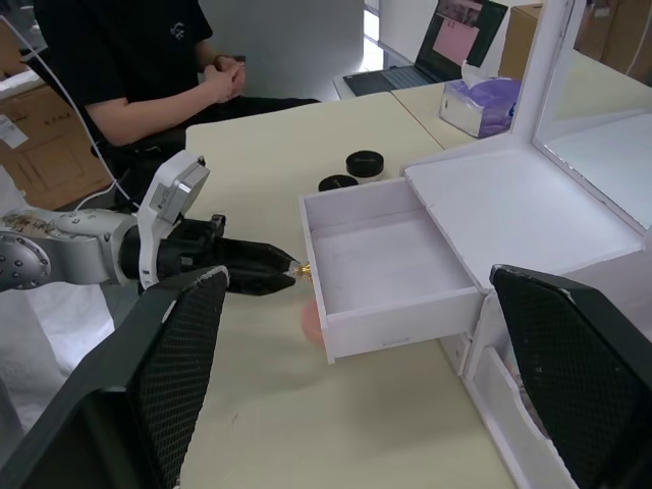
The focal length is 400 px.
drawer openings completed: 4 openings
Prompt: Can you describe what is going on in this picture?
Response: A robot arm with a black gripper is at the knob of an open white drawer on a pale table, while a person in black sits nearby and a laptop stands in the background.

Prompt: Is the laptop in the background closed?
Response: No, the laptop is open.

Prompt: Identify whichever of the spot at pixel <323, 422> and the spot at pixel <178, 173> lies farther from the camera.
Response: The spot at pixel <323, 422>, by depth.

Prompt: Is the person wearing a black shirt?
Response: Yes, the person is wearing a black shirt.

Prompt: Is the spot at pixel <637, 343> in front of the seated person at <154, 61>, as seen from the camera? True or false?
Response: true

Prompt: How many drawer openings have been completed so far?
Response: 4 openings

